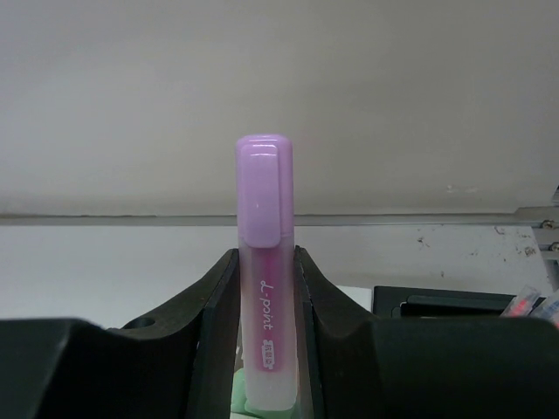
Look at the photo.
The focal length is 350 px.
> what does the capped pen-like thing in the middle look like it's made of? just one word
plastic
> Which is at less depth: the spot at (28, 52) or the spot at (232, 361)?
The spot at (232, 361).
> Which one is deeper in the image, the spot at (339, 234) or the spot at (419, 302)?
The spot at (339, 234).
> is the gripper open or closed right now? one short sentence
it's closed around a pen-like item.
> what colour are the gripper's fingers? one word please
black
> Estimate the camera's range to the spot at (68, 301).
0.436 metres.
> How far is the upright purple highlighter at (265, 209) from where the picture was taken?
0.139 metres.
